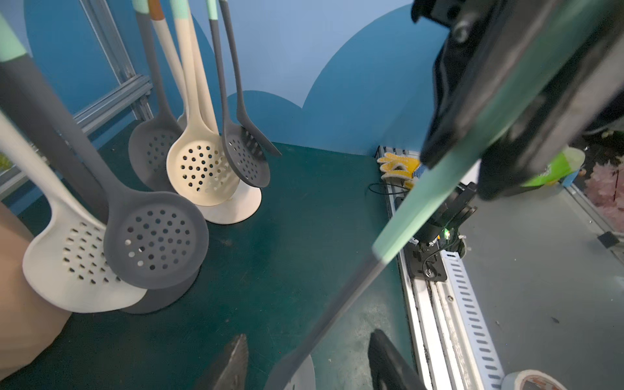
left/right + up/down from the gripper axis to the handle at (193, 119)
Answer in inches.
The gripper should go 6.1 inches to the left and 2.3 inches up.
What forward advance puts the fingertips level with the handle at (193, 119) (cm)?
25.7 centimeters along the approach axis.
